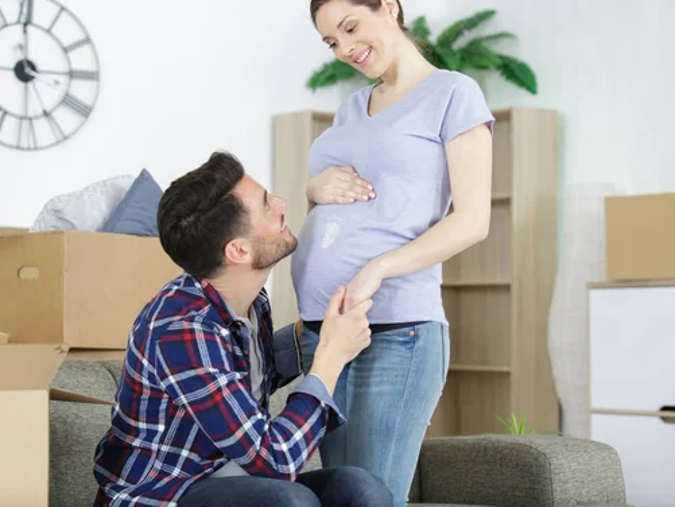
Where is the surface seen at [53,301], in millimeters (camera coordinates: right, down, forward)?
(-659, 111, 2702)

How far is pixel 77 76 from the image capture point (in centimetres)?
498

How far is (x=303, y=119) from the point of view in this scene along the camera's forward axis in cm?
538

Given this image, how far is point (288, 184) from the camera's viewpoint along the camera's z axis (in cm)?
541

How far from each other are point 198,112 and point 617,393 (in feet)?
7.50

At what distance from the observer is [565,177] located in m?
5.36

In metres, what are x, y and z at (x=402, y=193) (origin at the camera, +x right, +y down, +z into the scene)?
(0.10, -0.09, 1.73)

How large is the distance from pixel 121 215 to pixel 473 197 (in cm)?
147

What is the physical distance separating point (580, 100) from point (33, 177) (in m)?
2.44

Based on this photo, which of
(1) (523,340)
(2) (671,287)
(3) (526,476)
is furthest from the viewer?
(1) (523,340)

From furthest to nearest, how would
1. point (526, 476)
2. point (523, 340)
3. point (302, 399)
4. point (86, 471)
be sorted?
1. point (523, 340)
2. point (526, 476)
3. point (86, 471)
4. point (302, 399)

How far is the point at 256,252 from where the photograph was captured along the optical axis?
177 cm

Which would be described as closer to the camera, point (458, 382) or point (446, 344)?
point (446, 344)

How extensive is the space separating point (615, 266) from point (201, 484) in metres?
3.05

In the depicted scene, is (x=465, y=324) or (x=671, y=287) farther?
(x=465, y=324)

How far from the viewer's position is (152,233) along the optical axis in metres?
2.95

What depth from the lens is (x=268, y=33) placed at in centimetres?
563

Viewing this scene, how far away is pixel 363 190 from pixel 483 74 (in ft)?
13.1

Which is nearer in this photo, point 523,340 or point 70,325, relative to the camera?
point 70,325

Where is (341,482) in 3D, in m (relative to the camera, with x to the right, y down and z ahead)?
(0.01, 0.33, 1.68)

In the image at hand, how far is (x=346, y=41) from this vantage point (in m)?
1.80

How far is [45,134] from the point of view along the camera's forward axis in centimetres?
490

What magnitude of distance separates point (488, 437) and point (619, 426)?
164cm
